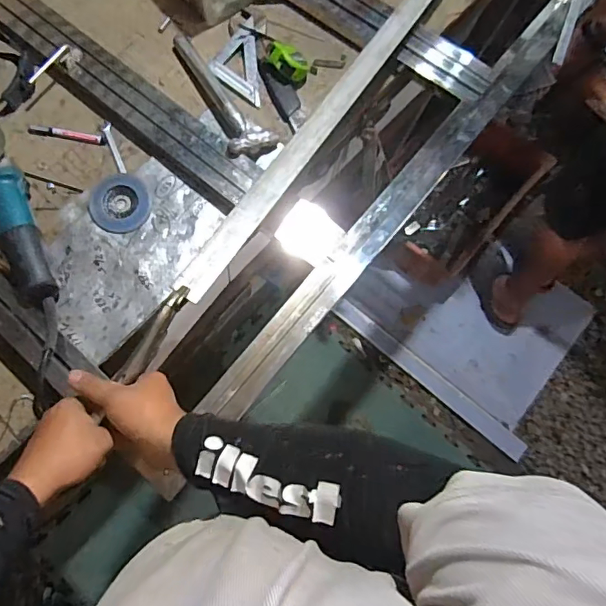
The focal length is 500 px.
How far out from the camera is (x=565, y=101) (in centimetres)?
171.5

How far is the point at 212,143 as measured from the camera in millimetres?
773

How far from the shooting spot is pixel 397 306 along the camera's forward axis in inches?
63.55

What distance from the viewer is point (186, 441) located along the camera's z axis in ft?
1.528

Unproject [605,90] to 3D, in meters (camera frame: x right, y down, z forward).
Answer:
(0.756, -0.552, 1.367)

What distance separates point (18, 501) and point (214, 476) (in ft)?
0.582

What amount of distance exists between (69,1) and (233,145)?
0.474m

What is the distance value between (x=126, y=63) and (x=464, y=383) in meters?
1.270

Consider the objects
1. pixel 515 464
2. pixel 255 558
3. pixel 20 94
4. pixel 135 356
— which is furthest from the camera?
pixel 515 464

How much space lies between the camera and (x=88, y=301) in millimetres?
712

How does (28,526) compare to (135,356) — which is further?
(135,356)

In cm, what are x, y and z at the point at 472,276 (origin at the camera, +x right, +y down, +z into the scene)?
(51.2, -9.1, 165.6)

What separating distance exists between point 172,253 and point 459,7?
70.6 centimetres

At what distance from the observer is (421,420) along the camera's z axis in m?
1.549

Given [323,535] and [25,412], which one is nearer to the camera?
[323,535]

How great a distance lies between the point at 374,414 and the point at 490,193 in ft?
2.717

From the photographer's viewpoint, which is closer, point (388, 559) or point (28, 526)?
point (388, 559)

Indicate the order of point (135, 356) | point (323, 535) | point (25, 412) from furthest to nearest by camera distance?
point (25, 412)
point (135, 356)
point (323, 535)

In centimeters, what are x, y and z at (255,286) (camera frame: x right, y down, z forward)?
(-14.9, -5.2, 146.0)

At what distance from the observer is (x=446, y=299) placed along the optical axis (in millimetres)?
1607

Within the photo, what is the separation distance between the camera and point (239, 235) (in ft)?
2.058

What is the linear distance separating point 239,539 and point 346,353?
1.176 metres

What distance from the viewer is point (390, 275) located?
5.233ft
